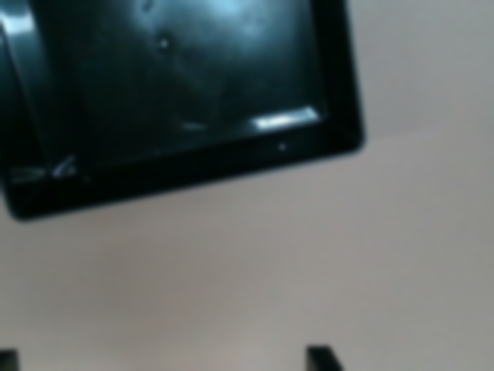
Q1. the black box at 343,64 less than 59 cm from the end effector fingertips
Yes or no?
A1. Yes.

